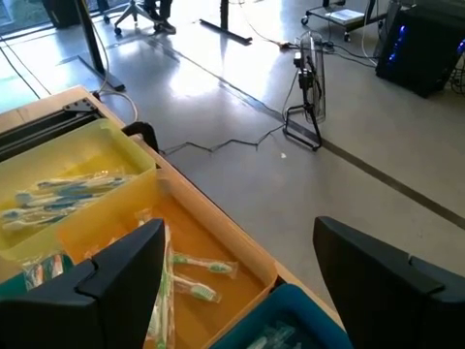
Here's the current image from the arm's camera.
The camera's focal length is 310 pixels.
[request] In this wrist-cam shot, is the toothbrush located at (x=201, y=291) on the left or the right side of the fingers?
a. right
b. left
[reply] b. left
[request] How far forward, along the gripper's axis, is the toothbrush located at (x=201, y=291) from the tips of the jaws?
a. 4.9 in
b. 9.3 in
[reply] b. 9.3 in
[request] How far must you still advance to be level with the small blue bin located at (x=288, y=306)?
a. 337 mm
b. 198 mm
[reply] b. 198 mm
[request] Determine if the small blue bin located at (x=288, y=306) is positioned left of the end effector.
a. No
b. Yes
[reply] a. No
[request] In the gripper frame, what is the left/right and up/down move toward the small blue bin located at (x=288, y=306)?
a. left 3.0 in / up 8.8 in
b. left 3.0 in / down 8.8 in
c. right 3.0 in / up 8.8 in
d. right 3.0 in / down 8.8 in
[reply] d. right 3.0 in / down 8.8 in
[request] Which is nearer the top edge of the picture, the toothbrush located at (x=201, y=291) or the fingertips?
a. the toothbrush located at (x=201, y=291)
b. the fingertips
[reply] b. the fingertips
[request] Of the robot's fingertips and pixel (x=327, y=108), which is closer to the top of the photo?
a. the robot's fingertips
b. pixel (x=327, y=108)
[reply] b. pixel (x=327, y=108)
